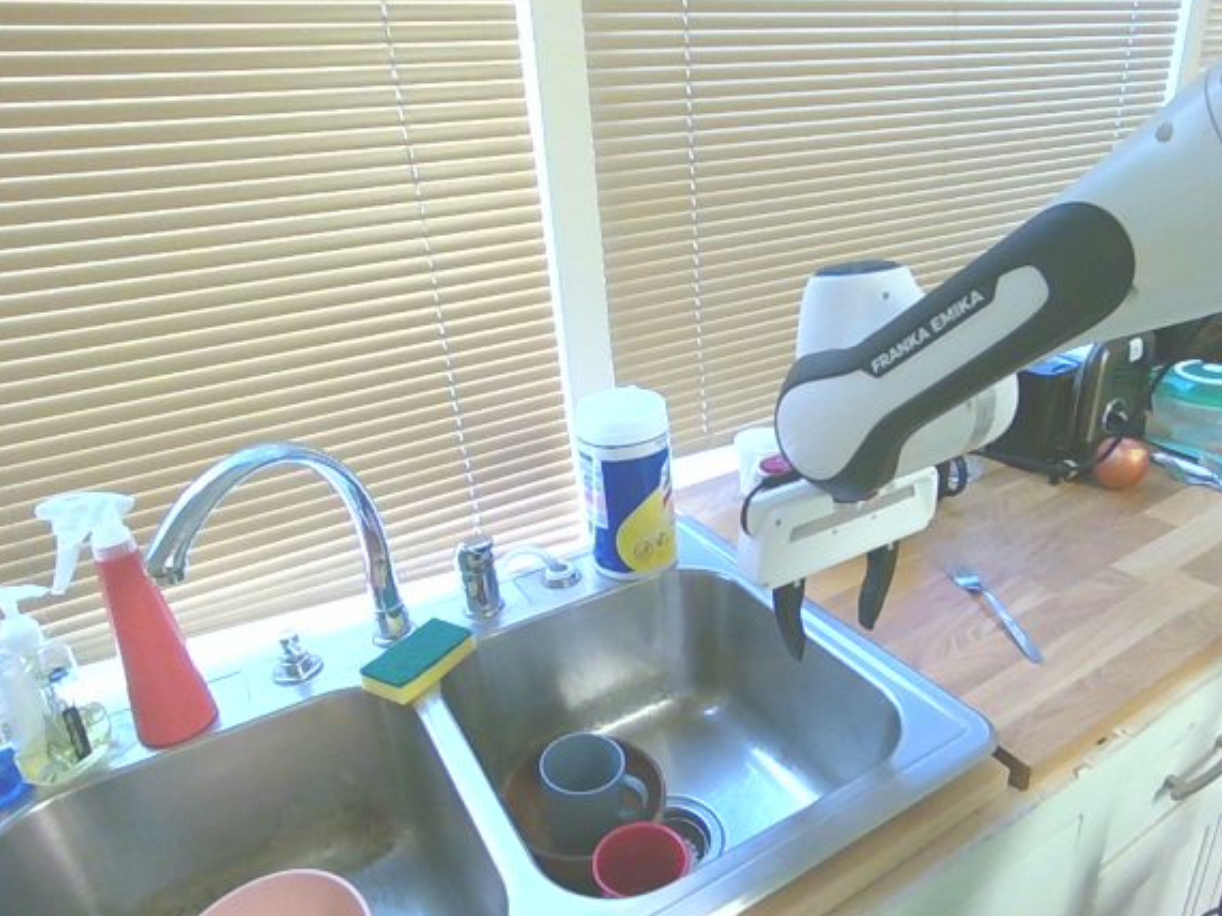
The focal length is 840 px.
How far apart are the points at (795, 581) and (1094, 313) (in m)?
0.370
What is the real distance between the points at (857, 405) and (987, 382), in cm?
8.2
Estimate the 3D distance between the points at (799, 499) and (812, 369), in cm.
16.7
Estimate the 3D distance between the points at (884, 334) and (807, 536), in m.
0.247
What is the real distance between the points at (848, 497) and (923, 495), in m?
0.228
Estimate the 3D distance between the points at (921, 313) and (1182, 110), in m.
0.149
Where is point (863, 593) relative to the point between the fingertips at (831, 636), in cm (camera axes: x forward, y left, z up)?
0.9, -3.2, 3.8
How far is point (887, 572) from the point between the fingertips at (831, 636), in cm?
8.0
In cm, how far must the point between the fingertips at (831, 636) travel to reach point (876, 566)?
8.0
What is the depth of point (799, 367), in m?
0.556
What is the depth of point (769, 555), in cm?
67.8
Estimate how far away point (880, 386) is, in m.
0.496
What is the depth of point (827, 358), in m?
0.533
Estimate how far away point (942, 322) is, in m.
0.456
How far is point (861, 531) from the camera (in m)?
0.726
